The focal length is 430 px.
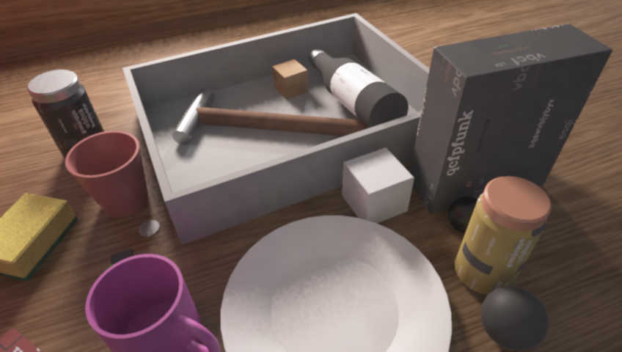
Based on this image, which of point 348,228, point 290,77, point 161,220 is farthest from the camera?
point 290,77

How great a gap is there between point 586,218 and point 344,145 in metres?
0.302

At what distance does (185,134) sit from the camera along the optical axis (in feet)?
1.987

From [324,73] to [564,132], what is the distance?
1.092 ft

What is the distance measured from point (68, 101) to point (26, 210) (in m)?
0.141

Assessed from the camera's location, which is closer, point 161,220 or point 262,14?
point 161,220

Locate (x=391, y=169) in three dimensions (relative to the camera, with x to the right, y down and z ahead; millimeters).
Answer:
(93, -7, 494)

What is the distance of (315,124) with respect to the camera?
61.4 centimetres

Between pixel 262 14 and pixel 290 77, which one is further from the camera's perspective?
pixel 262 14

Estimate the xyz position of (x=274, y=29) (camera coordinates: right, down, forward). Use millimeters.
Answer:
(-75, -301, 883)

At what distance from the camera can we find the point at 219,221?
0.500m

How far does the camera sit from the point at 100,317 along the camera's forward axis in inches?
14.60

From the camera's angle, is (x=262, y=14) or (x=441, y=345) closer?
(x=441, y=345)

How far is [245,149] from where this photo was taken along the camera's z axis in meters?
0.610

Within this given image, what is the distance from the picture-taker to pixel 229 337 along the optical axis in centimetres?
40.1

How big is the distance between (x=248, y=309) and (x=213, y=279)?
6.1 centimetres

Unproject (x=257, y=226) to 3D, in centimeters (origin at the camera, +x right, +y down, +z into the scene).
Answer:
(-6.5, 6.1, 51.4)

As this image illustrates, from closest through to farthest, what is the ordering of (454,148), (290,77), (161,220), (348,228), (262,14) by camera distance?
(454,148)
(348,228)
(161,220)
(290,77)
(262,14)

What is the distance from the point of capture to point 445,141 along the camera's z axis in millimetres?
448

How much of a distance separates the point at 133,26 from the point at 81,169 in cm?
51.4

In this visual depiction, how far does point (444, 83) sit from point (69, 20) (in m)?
0.785

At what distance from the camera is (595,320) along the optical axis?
1.381ft

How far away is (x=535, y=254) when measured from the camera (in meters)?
0.477
